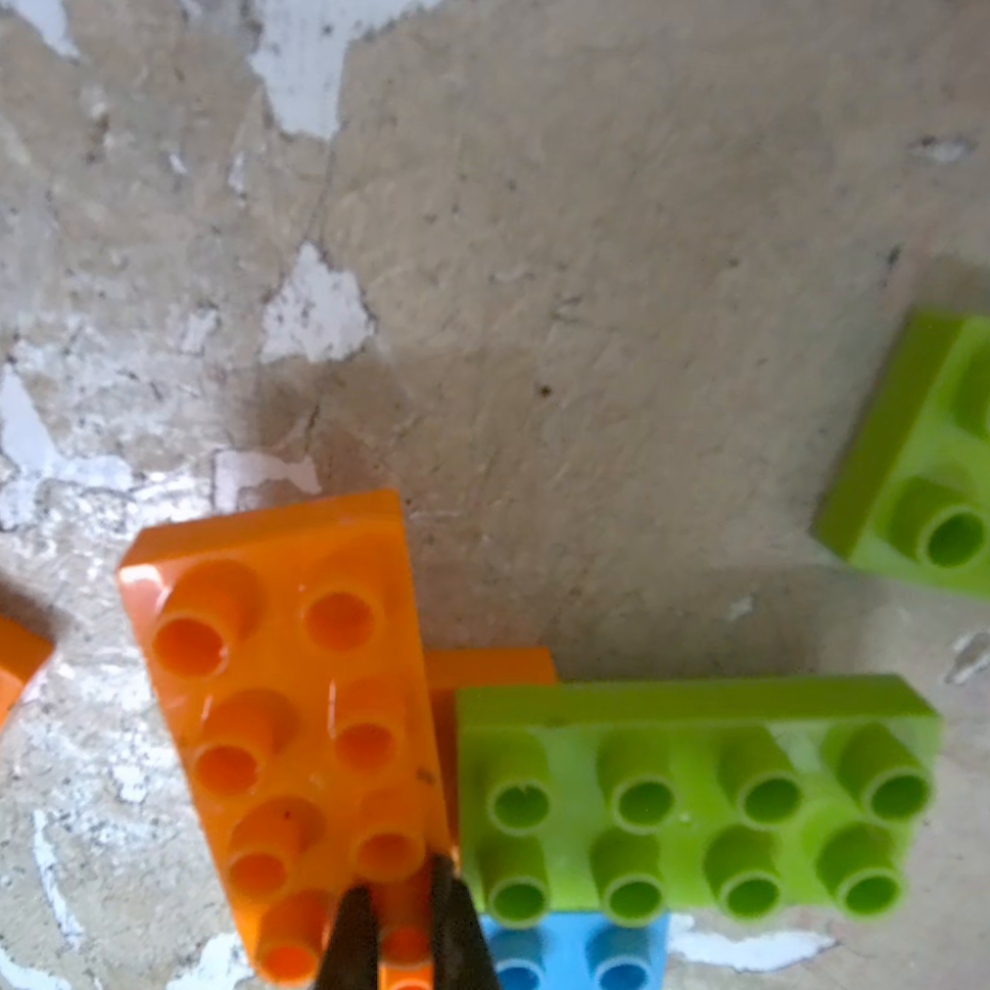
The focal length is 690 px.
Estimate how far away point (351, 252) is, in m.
0.088
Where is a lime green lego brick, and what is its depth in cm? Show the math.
Position in the image: (737, 796)
Edges: (461, 808), (930, 795)
Apparent span = sqrt((930 - 461)^2 + (808 - 795)^2) = 469 px
True span: about 6.1 cm
Depth = focal length * true span / apparent span = 690 * 6.1 / 469 = 9.0 cm
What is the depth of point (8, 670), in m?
0.102
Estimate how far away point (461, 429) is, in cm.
9.6
